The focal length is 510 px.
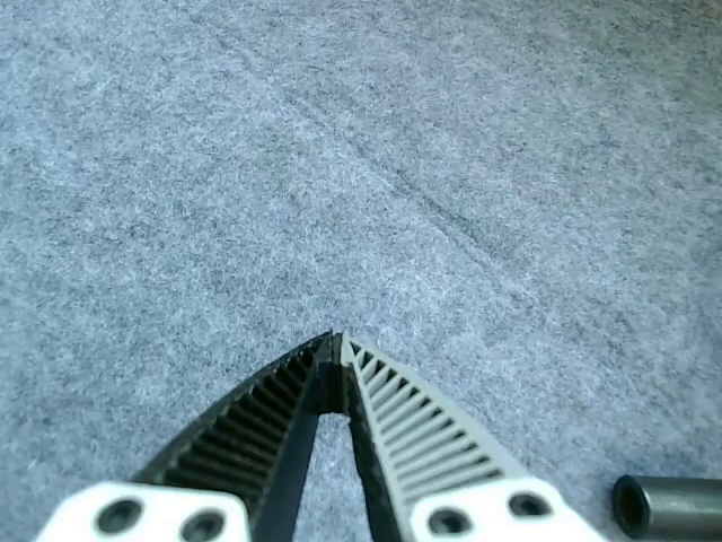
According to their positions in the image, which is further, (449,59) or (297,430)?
(449,59)

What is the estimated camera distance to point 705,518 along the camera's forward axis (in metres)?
0.143

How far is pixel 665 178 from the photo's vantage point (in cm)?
21.0

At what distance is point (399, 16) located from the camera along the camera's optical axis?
22.8 cm

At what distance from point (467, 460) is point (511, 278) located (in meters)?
0.106

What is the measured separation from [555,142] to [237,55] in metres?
0.134

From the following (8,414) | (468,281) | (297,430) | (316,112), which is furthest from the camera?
(316,112)

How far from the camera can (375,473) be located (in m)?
0.087

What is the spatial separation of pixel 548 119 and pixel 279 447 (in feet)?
0.601

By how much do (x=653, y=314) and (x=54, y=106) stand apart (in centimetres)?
22.9

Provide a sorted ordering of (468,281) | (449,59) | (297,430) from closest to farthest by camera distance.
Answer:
(297,430) < (468,281) < (449,59)

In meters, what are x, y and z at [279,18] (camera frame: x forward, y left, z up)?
(0.217, 0.035, 0.107)

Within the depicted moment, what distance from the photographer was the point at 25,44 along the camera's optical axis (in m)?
0.194

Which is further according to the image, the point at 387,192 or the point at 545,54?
the point at 545,54

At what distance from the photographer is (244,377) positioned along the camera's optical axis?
0.154m

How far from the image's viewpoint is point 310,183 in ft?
0.610

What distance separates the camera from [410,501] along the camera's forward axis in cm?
7.8

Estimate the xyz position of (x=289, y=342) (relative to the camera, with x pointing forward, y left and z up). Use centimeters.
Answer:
(16.1, 2.2, -2.3)

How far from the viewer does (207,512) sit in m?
0.071

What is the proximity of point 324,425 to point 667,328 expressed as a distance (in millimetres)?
126

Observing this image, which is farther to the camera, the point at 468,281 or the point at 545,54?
the point at 545,54

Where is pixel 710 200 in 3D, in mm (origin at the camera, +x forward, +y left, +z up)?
(209, -144, 29)

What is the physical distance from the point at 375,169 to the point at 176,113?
0.253 ft
